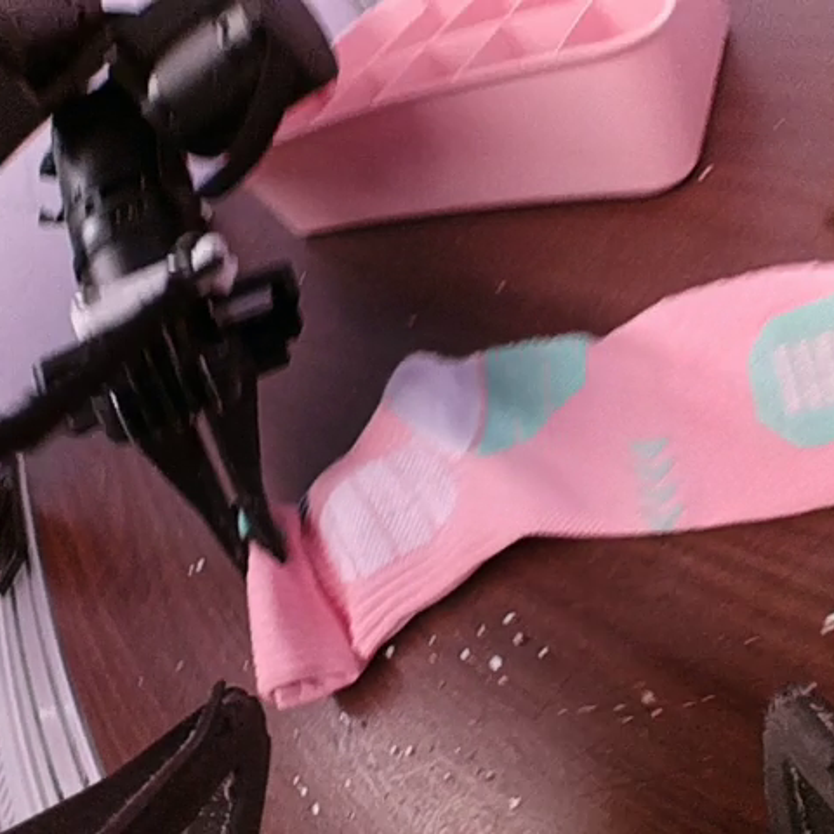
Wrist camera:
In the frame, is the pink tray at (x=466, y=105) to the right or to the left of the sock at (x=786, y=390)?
left
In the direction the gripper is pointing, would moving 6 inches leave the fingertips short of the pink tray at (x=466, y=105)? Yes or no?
yes
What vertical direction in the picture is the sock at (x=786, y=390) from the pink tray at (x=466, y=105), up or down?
down
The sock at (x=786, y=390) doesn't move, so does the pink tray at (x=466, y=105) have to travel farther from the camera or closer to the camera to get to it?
closer
